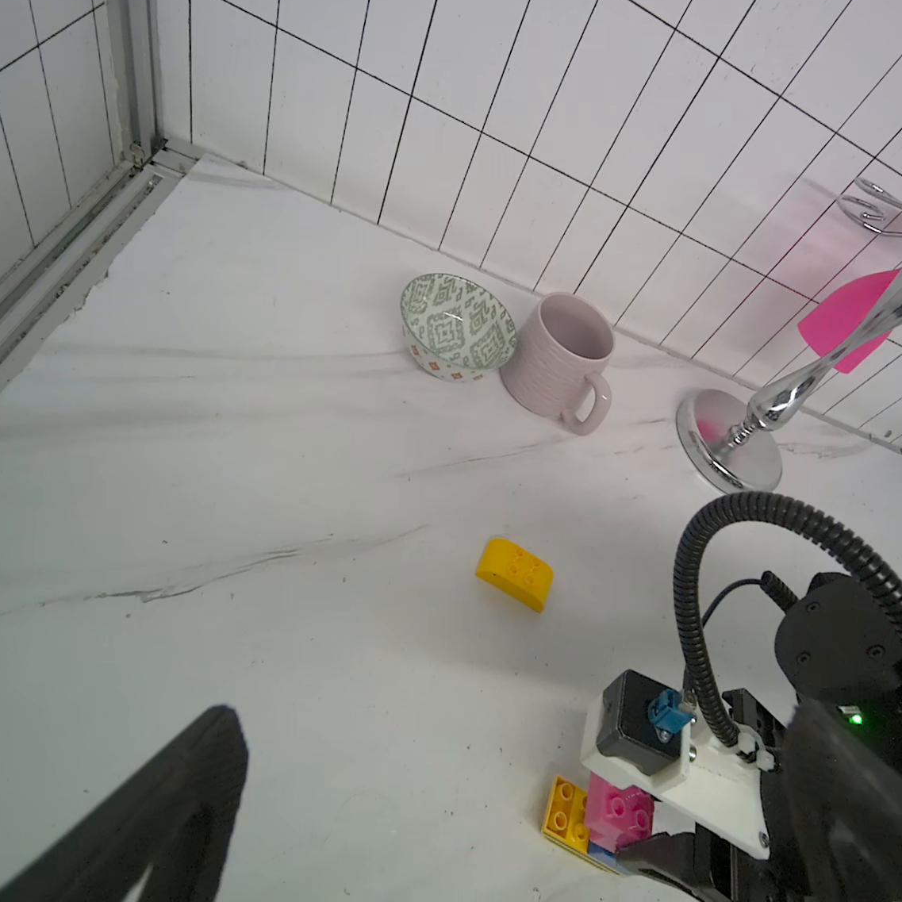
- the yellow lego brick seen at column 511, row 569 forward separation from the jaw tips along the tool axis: 0.275 metres
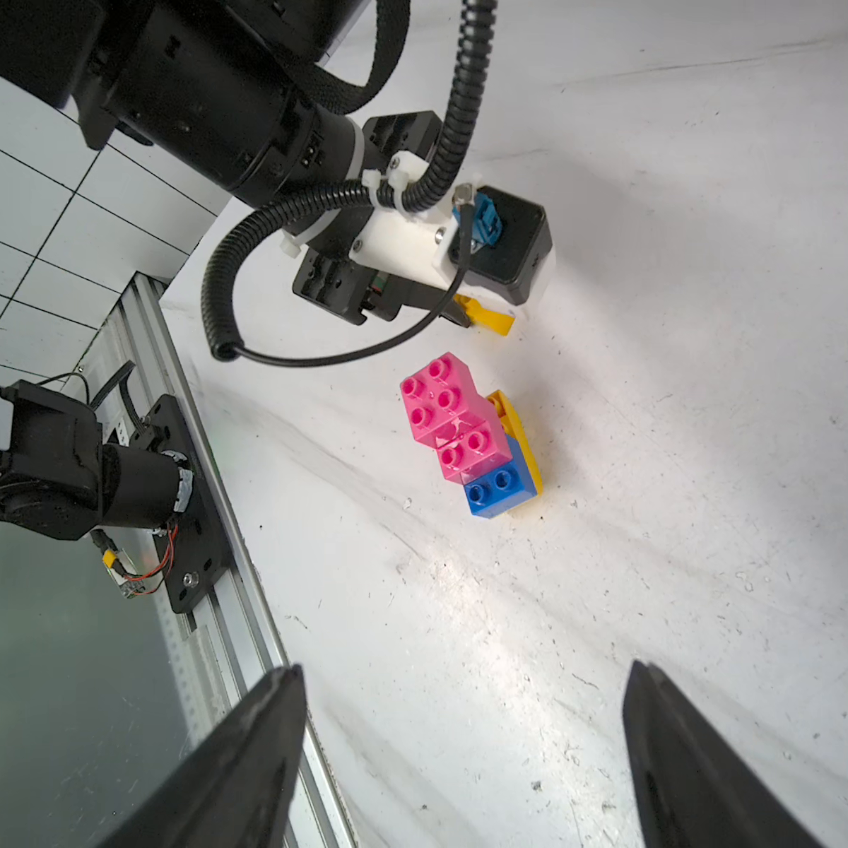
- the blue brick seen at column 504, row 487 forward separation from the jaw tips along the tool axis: 0.139 metres
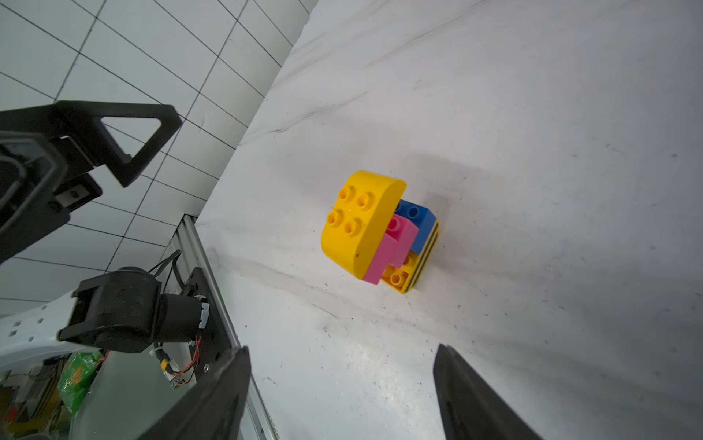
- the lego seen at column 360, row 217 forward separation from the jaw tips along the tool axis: 0.073 metres
